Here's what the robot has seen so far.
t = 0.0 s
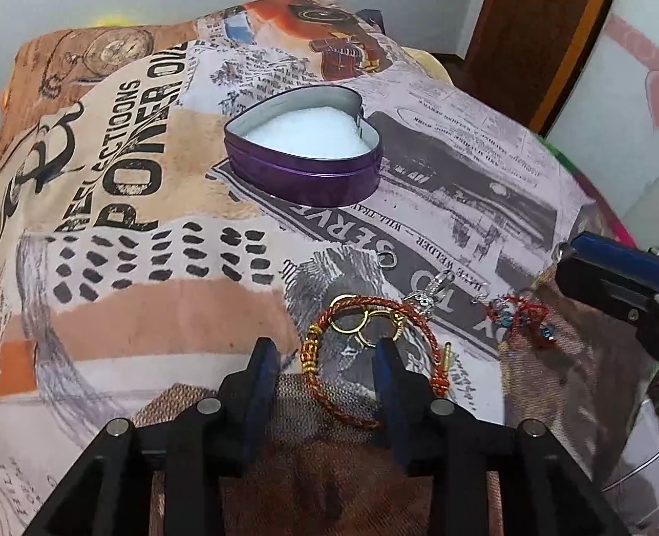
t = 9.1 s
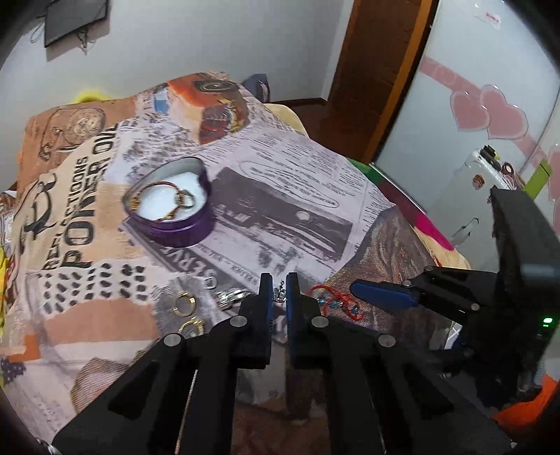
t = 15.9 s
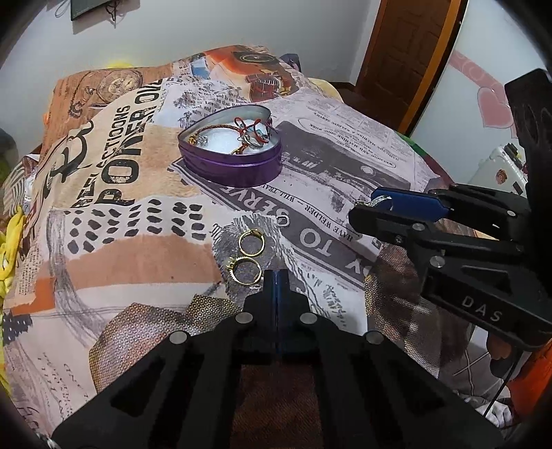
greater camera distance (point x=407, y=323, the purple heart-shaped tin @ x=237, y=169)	purple heart-shaped tin @ x=237, y=169
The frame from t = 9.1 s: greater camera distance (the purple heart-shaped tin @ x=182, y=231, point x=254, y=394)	purple heart-shaped tin @ x=182, y=231
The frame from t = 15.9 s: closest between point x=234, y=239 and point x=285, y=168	point x=234, y=239
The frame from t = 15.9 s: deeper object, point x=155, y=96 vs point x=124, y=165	point x=155, y=96
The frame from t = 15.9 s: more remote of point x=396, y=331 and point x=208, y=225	point x=208, y=225
